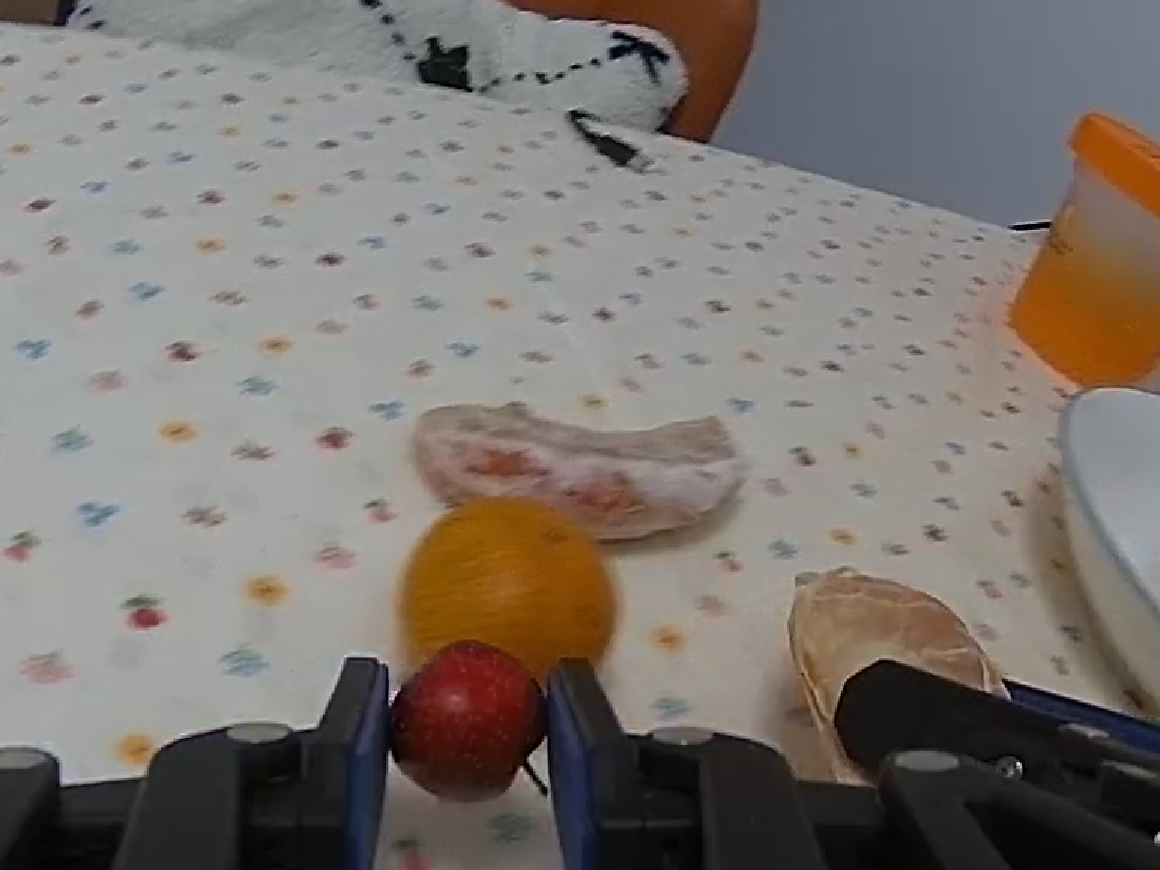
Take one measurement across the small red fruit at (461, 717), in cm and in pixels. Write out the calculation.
Actual span ≈ 1.8 cm
Opposite edges: (409, 679), (522, 761)
Apparent span = sqrt((522 - 409)^2 + (761 - 679)^2) = 140 px
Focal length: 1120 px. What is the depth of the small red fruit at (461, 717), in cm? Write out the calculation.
Depth = focal length * actual span / apparent span = 1120 * 1.8 / 140 = 14.4 cm
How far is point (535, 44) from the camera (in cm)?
80.5
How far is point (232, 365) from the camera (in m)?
0.27
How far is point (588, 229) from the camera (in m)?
0.40
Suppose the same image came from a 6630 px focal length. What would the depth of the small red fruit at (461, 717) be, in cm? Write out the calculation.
Depth = focal length * actual span / apparent span = 6630 * 1.8 / 140 = 85.2 cm
